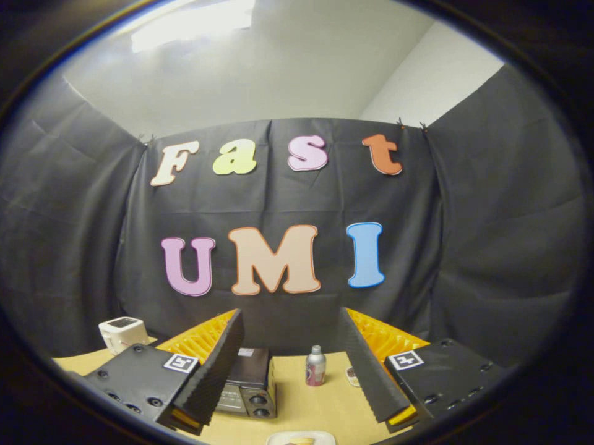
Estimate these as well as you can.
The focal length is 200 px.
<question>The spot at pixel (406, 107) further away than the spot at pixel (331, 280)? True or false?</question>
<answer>True</answer>
